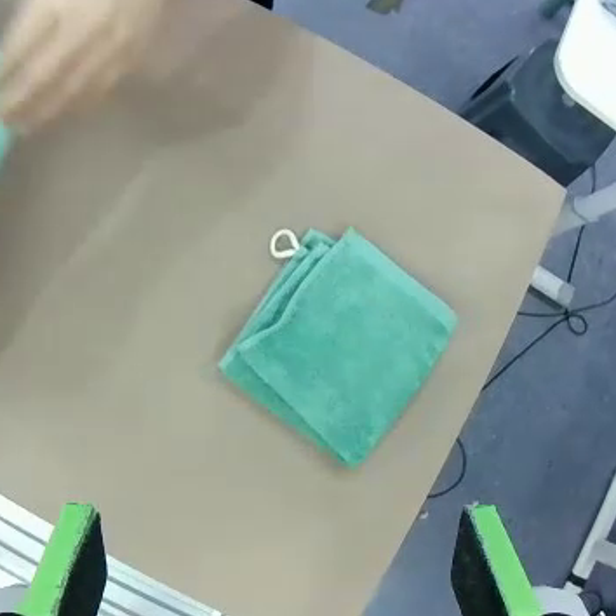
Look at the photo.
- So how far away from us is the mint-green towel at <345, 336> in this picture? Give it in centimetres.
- The camera is 62 centimetres from the mint-green towel at <345, 336>.
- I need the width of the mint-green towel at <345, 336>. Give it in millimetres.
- 177 millimetres, roughly.
